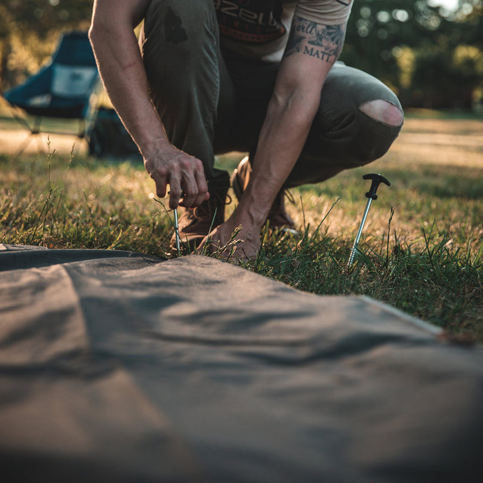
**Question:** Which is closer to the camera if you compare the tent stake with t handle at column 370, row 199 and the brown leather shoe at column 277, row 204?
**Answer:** The tent stake with t handle.

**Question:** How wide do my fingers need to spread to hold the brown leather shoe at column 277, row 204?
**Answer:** Approx. 0.11 m.

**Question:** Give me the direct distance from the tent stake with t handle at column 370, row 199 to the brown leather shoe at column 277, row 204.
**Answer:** Approx. 0.30 m.

